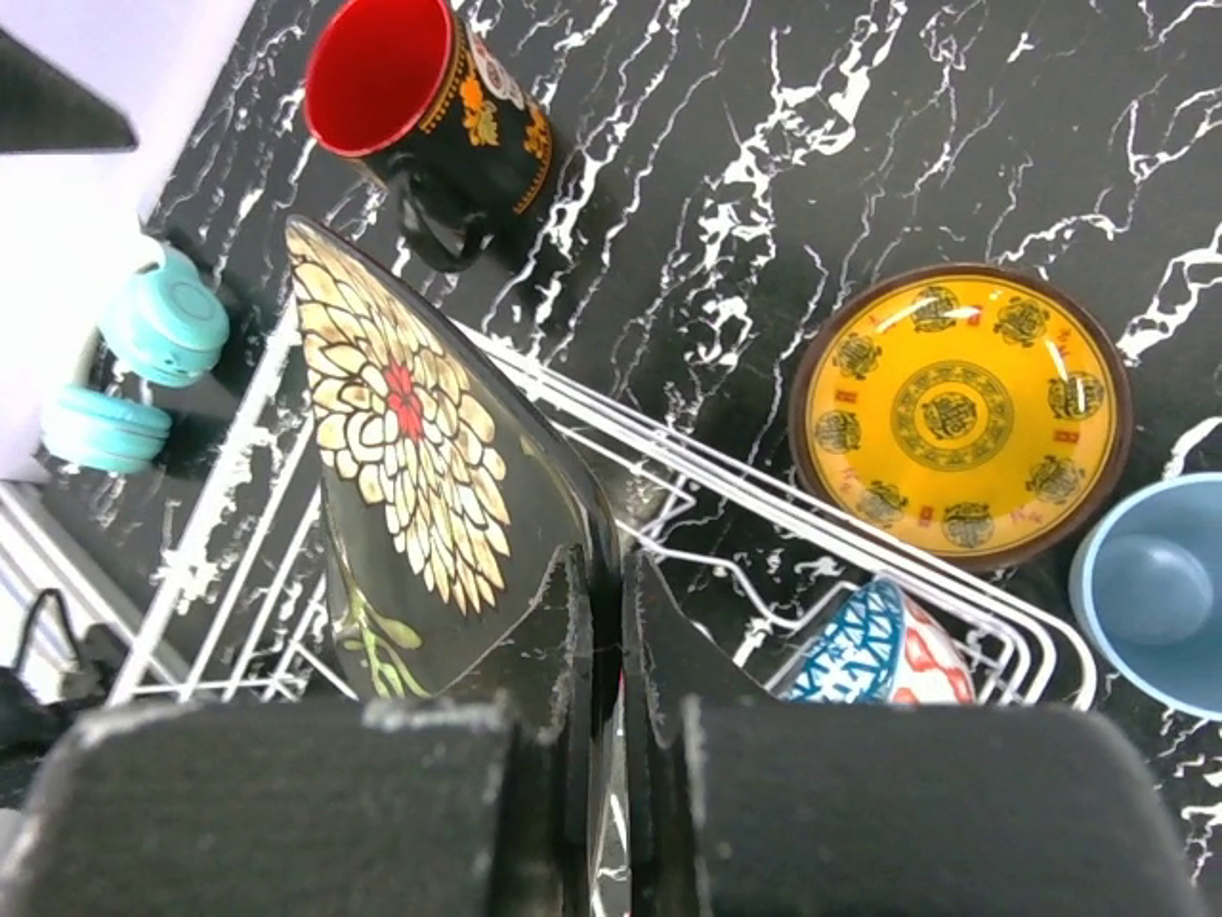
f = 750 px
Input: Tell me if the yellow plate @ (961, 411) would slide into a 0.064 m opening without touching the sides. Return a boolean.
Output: false
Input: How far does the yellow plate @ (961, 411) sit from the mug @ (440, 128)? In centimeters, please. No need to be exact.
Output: Best guess: 31 cm.
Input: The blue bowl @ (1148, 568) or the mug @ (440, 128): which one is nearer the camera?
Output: The nearer one is the blue bowl.
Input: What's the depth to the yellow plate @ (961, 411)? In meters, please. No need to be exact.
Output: It's 0.37 m away.
